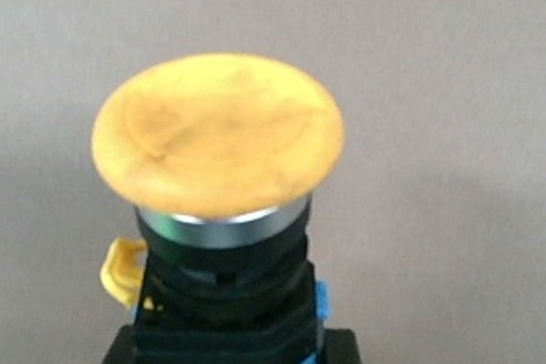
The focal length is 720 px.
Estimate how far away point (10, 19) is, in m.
0.236
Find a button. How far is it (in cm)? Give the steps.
Pixel: (223, 166)
Edge pixels: (91, 136), (344, 136)
Size in pixels = 344 - 91 = 253 px
Actual size ≈ 3.7 cm
Distance from the camera = focal length * actual size / size in pixels = 720 * 3.7 / 253 = 10.5 cm
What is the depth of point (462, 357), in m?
0.211
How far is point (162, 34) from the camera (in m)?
0.228
